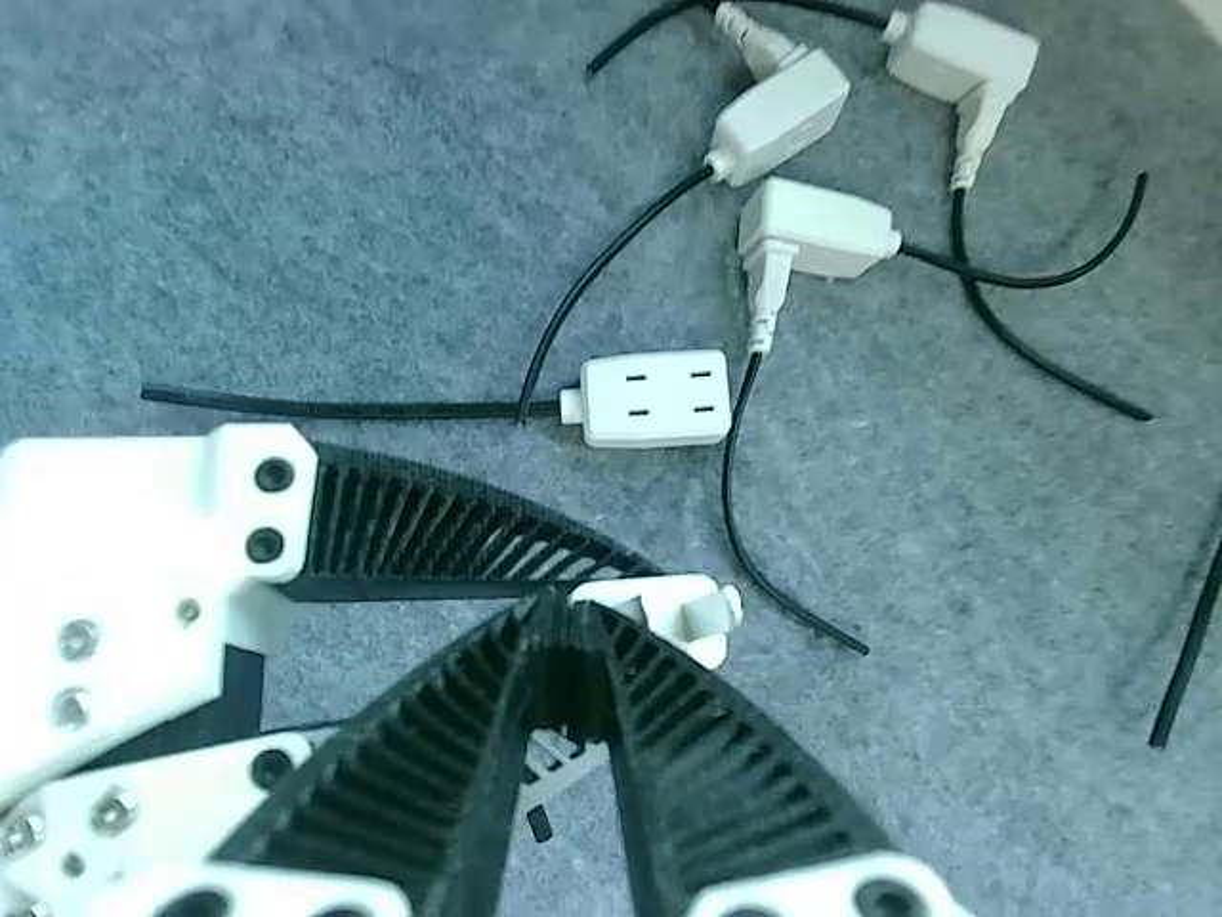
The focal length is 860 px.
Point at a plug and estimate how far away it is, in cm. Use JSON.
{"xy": [663, 400], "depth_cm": 28.1}
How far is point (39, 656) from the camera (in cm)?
10.1
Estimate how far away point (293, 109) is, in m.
0.30
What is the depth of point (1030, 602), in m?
0.32
